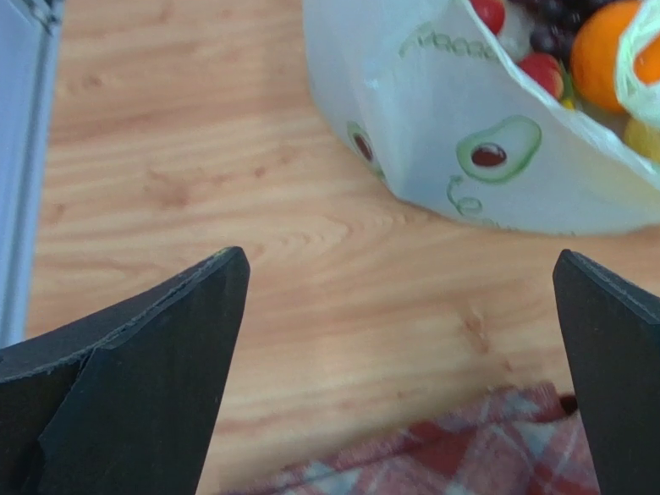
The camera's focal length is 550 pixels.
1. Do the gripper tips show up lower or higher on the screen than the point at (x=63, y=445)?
Higher.
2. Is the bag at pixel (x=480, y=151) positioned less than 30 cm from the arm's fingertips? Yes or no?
Yes.
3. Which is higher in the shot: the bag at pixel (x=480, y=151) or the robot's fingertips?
The bag at pixel (x=480, y=151).
